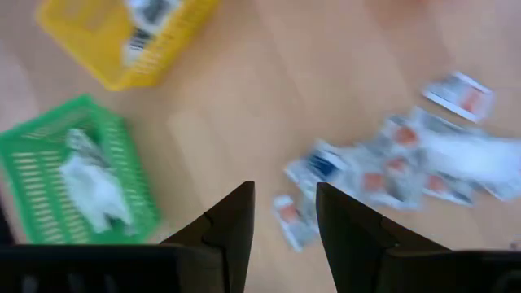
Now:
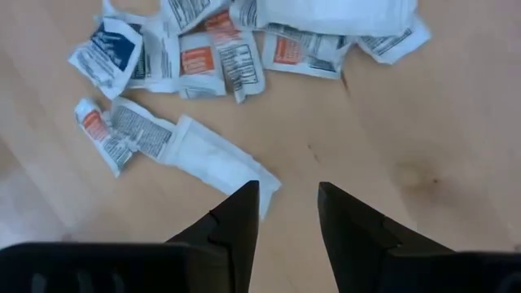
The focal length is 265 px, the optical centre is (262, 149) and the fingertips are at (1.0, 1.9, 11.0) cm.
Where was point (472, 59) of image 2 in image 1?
out of view
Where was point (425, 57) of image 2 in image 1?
out of view
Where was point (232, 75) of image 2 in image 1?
[397, 193]
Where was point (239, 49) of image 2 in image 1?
[400, 177]
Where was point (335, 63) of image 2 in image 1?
[469, 197]
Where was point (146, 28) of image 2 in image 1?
[344, 158]
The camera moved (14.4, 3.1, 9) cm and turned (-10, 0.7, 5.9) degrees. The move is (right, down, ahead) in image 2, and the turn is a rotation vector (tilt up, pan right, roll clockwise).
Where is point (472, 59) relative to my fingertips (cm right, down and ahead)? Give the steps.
Same point in image 1: out of view, so can't triangulate
Depth by eye ≈ 14.5 cm
Right of the camera ≈ 11.7 cm
Down from the camera ≈ -5.0 cm
Offset = (right, down, depth) − fingertips = (11.7, -5.0, 14.5) − (1.0, 1.9, 11.0) = (10.7, -6.9, 3.5) cm
Is that point where the fingertips would close? no
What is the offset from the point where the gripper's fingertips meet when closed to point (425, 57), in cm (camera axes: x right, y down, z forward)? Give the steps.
Same point in image 1: out of view, so can't triangulate
Depth by eye ≈ 14.8 cm
Right of the camera = (x − centre x) × depth ÷ focal length = (425 − 262) × 14.8 ÷ 265 = 9.1 cm
Down from the camera = (y − centre y) × depth ÷ focal length = (57 − 149) × 14.8 ÷ 265 = -5.1 cm
Offset = (right, down, depth) − fingertips = (9.1, -5.1, 14.8) − (1.0, 1.9, 11.0) = (8.1, -7.0, 3.8) cm
Is that point where the fingertips would close? no
